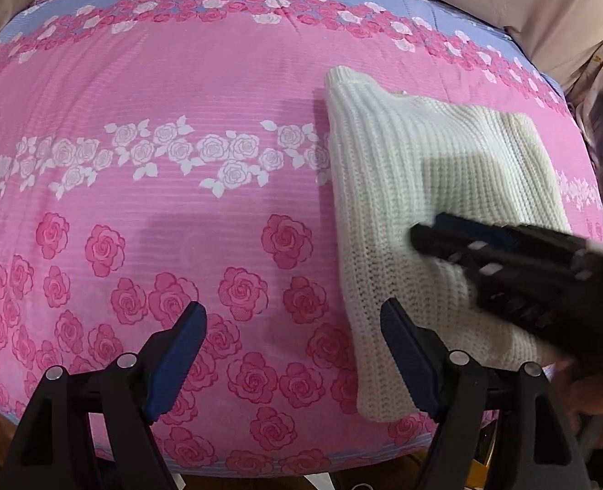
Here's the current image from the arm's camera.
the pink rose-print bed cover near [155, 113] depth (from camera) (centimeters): 20.6
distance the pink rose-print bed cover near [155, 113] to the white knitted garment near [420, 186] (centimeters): 23.1
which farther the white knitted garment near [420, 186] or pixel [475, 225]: white knitted garment near [420, 186]
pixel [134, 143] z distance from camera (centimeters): 19.4
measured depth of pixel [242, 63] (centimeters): 23.8
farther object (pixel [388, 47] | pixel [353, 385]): pixel [388, 47]
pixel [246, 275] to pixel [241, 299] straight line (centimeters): 1.7
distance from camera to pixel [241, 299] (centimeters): 18.3
